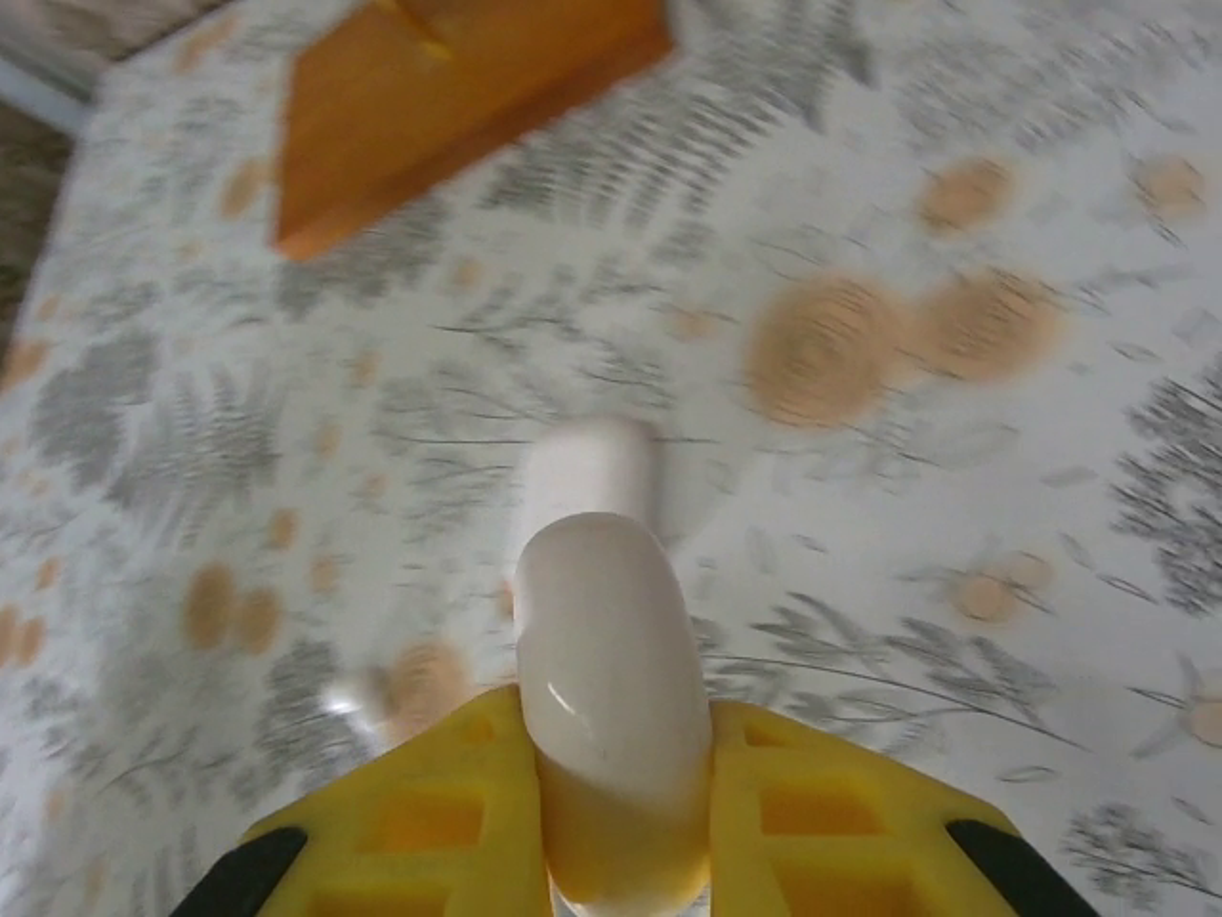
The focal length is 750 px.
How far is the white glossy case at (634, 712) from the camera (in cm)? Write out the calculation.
Real size: about 2.0 cm
Edges: (527, 728), (706, 702)
Size in pixels = sqrt((706 - 527)^2 + (728 - 702)^2) = 181 px
Depth = focal length * real size / size in pixels = 750 * 2.0 / 181 = 8.3 cm
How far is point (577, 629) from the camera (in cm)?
8.2
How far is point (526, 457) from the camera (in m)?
0.234
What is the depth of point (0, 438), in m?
0.526
